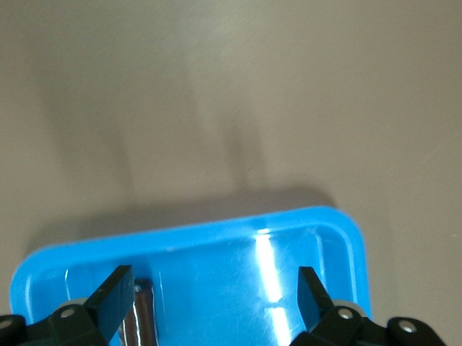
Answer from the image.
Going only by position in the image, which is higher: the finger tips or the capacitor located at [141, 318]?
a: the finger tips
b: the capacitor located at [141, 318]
a
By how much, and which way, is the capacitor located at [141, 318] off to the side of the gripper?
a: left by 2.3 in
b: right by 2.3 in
a
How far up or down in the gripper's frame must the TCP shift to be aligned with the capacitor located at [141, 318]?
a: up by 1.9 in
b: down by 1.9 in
b
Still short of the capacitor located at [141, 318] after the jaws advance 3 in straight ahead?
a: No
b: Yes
a
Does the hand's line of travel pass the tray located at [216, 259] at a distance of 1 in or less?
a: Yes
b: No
a
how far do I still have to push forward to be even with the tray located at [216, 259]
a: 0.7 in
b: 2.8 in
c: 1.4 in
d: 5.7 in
b
